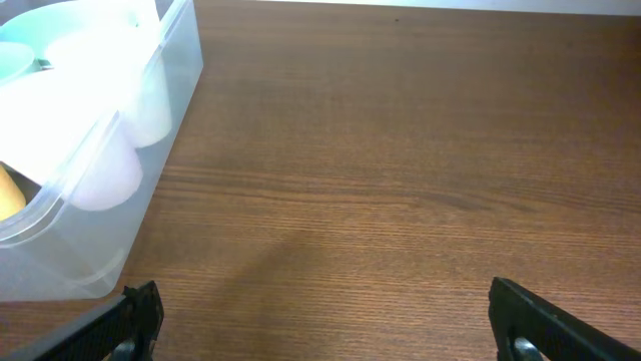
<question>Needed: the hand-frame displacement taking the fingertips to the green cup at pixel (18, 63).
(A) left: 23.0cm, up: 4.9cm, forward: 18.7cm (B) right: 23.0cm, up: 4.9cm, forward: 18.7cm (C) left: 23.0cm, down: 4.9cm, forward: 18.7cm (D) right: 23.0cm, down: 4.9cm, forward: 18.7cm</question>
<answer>(A) left: 23.0cm, up: 4.9cm, forward: 18.7cm</answer>
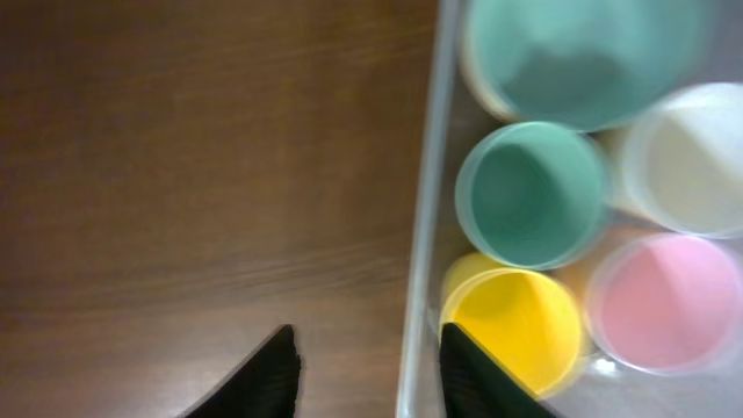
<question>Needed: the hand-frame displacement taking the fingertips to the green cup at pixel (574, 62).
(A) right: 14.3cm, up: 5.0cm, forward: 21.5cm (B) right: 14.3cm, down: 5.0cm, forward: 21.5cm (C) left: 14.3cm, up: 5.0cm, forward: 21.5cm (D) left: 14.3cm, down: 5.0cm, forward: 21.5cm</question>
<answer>(A) right: 14.3cm, up: 5.0cm, forward: 21.5cm</answer>
